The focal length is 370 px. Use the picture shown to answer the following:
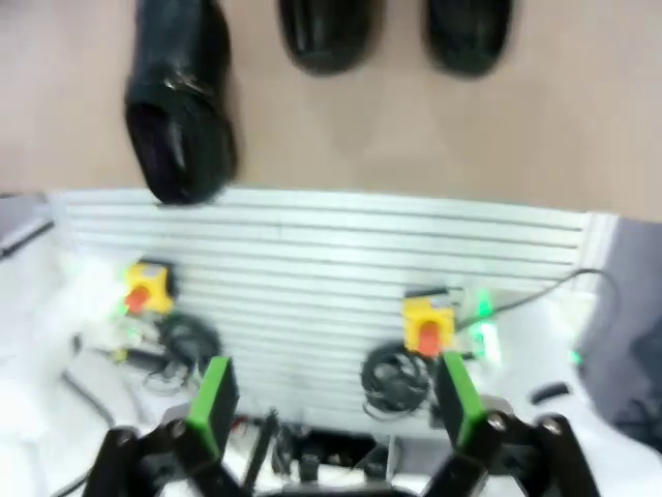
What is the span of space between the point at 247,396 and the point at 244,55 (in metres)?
0.706

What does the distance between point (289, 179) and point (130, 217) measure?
39.5 centimetres

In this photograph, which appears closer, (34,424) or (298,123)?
(298,123)

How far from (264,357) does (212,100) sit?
0.545 meters

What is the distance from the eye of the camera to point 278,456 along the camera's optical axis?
765mm

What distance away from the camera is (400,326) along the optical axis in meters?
0.632

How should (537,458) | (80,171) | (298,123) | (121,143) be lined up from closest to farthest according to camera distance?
(537,458) < (298,123) < (121,143) < (80,171)

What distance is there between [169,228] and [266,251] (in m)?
0.183

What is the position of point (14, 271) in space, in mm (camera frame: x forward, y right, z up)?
(741, -830, -38)

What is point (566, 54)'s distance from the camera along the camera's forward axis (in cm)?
27.3

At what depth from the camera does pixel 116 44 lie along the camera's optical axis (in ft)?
1.093

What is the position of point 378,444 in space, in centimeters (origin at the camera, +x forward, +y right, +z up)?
(79.4, 11.0, -43.3)

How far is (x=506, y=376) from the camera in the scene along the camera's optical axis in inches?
18.71

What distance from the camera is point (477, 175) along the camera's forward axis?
35.4 centimetres

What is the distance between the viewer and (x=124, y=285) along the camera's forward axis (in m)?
0.678

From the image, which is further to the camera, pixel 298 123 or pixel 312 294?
pixel 312 294

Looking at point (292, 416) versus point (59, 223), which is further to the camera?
point (292, 416)

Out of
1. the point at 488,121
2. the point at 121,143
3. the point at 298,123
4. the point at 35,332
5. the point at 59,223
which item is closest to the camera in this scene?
the point at 488,121

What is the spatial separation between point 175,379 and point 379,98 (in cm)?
75.5

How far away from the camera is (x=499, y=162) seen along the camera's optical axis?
13.47 inches

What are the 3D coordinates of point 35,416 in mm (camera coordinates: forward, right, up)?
(402, -442, -239)

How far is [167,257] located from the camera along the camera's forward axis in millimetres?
651

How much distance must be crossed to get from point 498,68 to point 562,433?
325 mm
